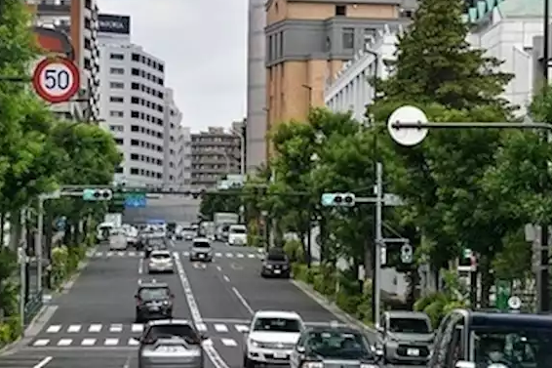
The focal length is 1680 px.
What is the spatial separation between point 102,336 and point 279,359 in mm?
23400

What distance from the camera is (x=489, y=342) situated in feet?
65.5

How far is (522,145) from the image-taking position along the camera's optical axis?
47.0 metres

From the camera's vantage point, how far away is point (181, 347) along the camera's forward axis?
45569 mm

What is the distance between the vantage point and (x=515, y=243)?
55.7 metres

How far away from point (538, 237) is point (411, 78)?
18885 mm

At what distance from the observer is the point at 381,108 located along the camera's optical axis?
75152 millimetres

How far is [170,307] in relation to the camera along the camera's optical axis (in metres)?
73.9

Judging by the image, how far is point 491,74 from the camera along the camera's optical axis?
77.0 meters

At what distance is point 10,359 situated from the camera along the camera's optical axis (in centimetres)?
5794

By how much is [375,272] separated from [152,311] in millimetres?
10070

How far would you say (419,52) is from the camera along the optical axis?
76089 mm

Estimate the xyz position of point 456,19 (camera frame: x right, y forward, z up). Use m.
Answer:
(8.16, 76.83, 7.45)

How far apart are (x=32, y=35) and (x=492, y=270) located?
986 inches

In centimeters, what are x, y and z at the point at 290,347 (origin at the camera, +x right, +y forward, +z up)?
(41, 4939, -480)

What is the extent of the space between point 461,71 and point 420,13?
357 cm

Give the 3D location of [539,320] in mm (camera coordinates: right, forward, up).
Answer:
(3128, 20234, -1623)
